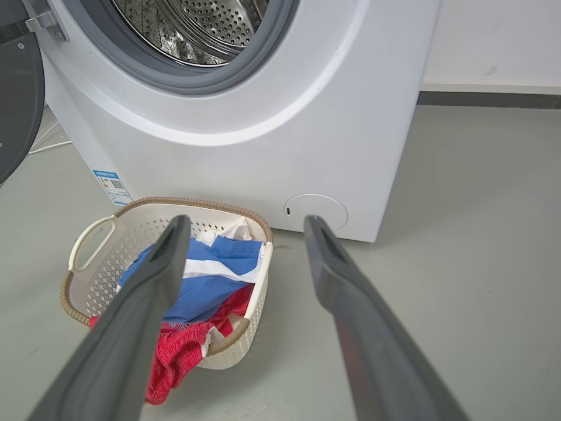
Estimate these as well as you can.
Q1. Need depth of pixel 552,282 from the camera.
Options: 14cm | 27cm | 54cm | 7cm
A1. 54cm

Q2. Need depth of pixel 111,154 from the camera.
Options: 30cm | 54cm
A2. 54cm

Q3. Need depth of pixel 385,116 from the camera.
Options: 93cm | 145cm | 59cm | 38cm
A3. 38cm

Q4. Need depth of pixel 59,134 from the camera.
Options: 103cm | 190cm
A4. 103cm

Q5. Need depth of pixel 215,23 from the camera.
Options: 69cm | 99cm | 47cm | 33cm
A5. 69cm

Q6. Need depth of pixel 58,280 from the camera.
Options: 57cm | 162cm | 96cm | 34cm
A6. 57cm

Q7. Give me the range from the camera to pixel 404,21.
Options: 16cm | 56cm | 30cm
A7. 30cm

